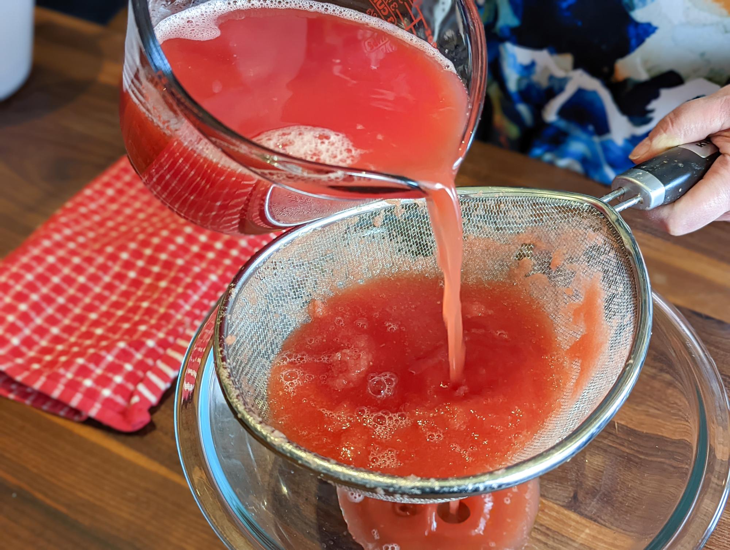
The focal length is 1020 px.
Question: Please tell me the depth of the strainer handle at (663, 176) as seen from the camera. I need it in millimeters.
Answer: 451 mm

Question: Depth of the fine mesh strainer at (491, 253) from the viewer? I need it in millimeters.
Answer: 497 mm

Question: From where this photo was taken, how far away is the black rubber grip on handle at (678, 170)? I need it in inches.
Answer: 18.1 in

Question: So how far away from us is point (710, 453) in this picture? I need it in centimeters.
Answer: 43.4 cm

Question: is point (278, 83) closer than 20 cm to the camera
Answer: No

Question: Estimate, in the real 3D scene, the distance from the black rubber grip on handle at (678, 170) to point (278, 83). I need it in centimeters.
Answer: 18.3 cm

